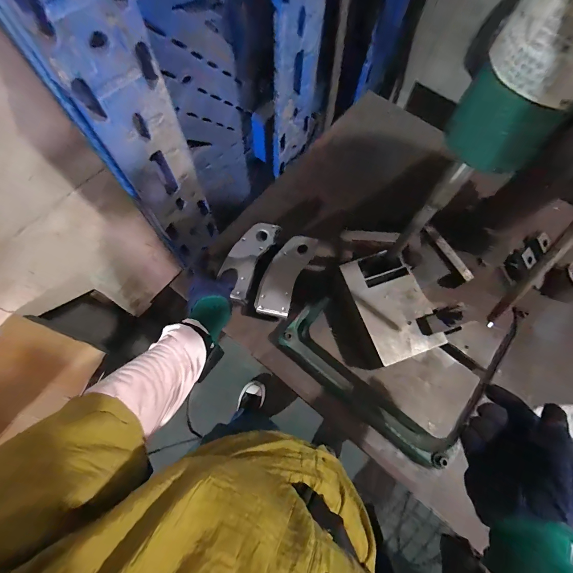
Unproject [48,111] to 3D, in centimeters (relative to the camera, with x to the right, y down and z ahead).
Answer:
(-45.6, -33.5, 58.0)

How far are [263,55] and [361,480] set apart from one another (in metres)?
1.47

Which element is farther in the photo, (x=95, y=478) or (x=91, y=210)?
(x=91, y=210)

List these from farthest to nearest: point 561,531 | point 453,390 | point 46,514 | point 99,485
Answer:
1. point 453,390
2. point 561,531
3. point 99,485
4. point 46,514

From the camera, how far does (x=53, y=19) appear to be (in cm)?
36.2

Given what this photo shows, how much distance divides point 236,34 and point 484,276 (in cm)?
76.3

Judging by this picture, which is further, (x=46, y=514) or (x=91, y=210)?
(x=91, y=210)

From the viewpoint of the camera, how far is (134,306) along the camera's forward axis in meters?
1.22

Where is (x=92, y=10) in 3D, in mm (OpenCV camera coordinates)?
(-243, -345, 380)

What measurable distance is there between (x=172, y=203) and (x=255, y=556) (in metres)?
0.71

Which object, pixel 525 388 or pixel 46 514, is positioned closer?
pixel 46 514

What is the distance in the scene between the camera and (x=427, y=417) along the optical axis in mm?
527

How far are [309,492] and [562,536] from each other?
23.1 cm

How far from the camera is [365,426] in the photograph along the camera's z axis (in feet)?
1.91

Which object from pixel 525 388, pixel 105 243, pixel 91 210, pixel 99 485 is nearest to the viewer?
pixel 99 485

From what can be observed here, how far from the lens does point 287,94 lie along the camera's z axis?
771 mm

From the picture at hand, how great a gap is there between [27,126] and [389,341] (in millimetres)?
767

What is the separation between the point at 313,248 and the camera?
24.04 inches

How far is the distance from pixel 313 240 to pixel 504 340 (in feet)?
1.36

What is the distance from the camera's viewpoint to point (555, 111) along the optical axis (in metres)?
0.21

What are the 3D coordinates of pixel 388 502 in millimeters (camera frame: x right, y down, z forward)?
(388, 822, 1155)

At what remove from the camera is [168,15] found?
0.57 metres

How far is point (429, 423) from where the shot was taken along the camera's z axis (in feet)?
1.72
